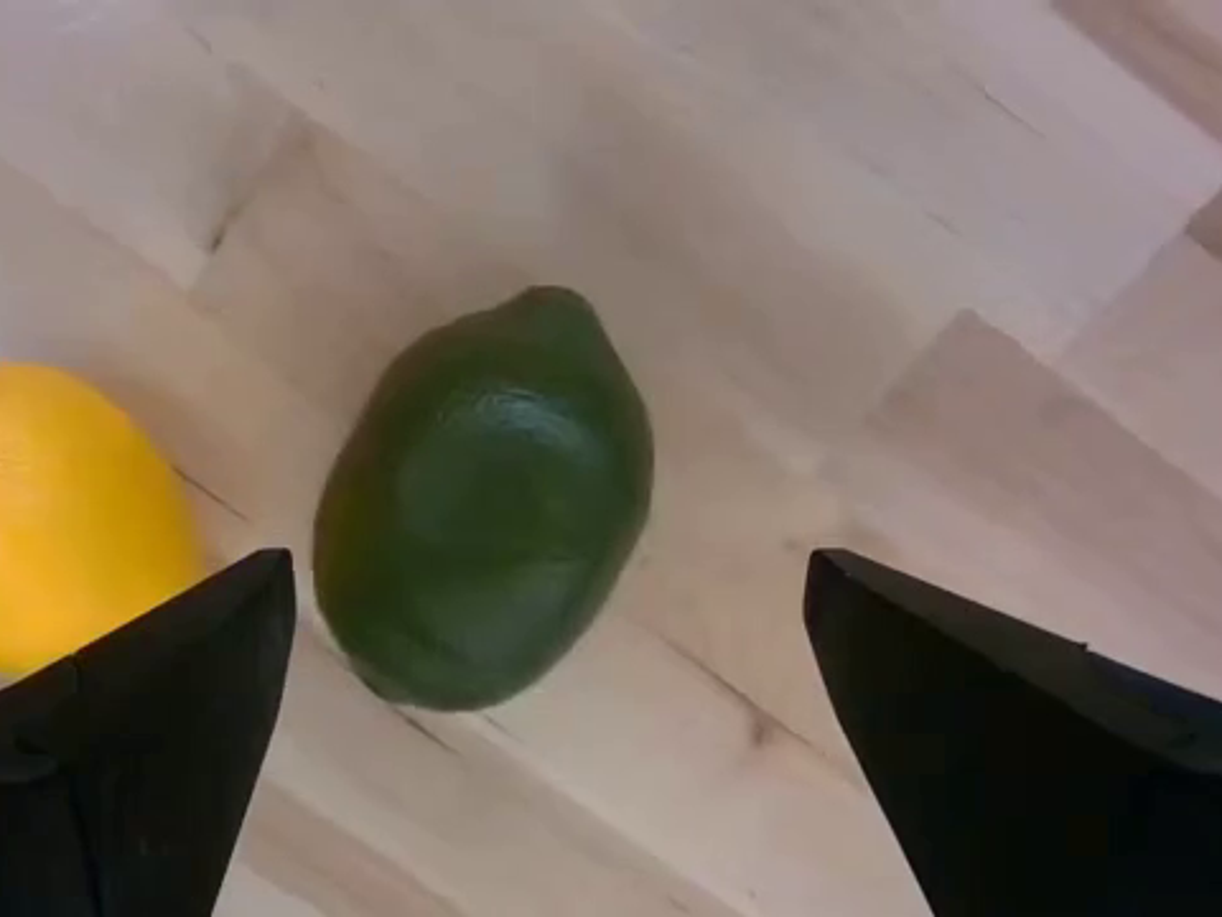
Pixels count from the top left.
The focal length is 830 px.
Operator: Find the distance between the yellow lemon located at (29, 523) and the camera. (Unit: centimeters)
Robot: Roughly 13.8 cm
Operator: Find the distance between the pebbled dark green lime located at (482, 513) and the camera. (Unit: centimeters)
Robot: Roughly 12.3 cm
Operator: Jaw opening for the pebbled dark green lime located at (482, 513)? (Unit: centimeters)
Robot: Roughly 4.8 cm
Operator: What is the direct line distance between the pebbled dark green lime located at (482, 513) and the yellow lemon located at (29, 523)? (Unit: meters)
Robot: Roughly 0.078 m
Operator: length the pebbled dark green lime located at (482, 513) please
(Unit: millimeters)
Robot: Roughly 74 mm
